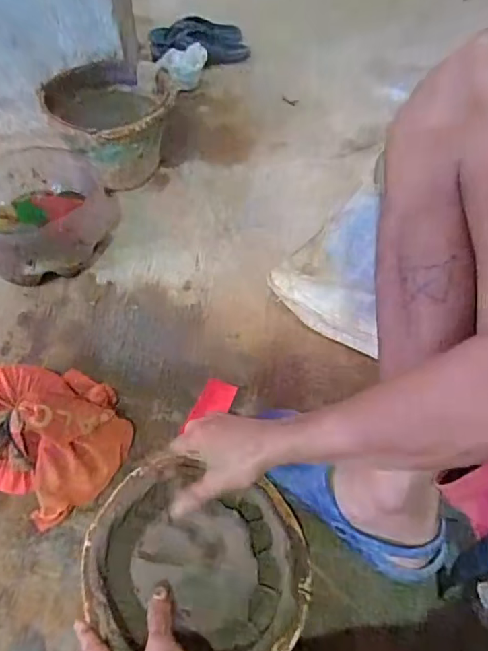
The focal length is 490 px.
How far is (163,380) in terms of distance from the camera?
0.708m

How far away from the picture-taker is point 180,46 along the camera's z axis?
1258 mm

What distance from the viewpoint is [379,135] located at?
1.082 m

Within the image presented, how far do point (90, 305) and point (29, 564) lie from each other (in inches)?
15.30

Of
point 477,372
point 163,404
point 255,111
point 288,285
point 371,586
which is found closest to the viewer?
point 477,372

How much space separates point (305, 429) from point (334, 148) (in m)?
0.752

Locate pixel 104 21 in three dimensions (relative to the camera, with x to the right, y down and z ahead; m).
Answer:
(-0.278, -0.601, 0.938)

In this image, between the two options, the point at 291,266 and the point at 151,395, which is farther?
the point at 291,266

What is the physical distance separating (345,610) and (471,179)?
459 mm

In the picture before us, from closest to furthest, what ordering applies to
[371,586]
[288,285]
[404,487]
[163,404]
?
[404,487] → [371,586] → [163,404] → [288,285]

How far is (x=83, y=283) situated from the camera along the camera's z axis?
803mm

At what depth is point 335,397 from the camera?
70.8 cm

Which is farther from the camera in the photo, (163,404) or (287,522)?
(163,404)

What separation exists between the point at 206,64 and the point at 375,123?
1.501 ft

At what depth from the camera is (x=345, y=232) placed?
869mm

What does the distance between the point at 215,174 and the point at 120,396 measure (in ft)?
1.682

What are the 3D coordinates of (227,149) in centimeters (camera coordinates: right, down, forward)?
(-4.3, -40.0, 110.6)

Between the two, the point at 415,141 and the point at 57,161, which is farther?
the point at 57,161

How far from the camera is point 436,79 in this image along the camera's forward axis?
0.386 m

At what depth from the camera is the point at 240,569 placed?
0.509 m

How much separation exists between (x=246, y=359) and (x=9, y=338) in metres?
0.367

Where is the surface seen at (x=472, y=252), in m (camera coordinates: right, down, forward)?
(0.176, -0.057, 0.401)

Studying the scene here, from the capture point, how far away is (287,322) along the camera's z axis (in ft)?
2.551
